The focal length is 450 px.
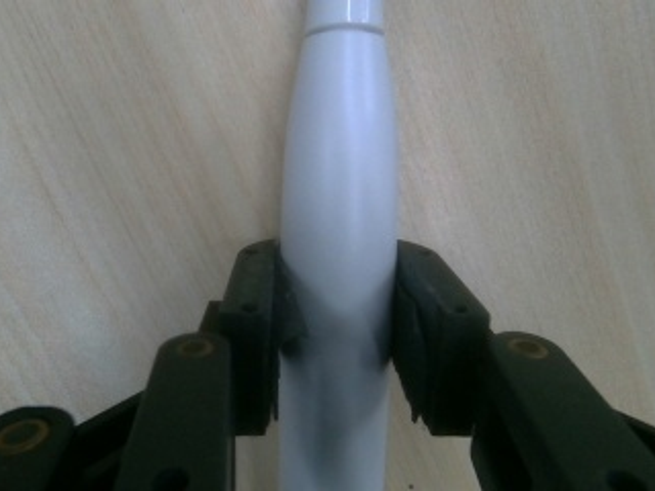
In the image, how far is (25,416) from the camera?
0.057m

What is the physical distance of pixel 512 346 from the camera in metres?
0.071

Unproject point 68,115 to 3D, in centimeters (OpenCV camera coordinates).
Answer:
(-5.9, -2.9, 9.6)

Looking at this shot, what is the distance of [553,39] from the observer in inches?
4.29

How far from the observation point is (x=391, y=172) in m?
0.085

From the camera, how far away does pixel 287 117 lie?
0.102 metres

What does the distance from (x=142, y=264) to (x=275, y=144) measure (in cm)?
4.4

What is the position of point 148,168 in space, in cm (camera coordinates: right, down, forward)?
(-4.2, -1.8, 10.1)

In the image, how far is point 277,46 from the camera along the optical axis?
0.100m

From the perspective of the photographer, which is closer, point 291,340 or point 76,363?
point 291,340

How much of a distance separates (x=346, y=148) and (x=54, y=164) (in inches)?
2.71

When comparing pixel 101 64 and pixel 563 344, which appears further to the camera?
pixel 563 344

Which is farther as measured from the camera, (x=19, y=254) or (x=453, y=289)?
(x=19, y=254)

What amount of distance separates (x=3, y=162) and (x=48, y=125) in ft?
0.045

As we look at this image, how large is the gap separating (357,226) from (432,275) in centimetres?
1.7

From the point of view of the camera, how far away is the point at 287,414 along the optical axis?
0.300ft

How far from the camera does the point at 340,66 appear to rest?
79 millimetres

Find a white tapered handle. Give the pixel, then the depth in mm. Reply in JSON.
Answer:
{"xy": [340, 174], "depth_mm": 81}
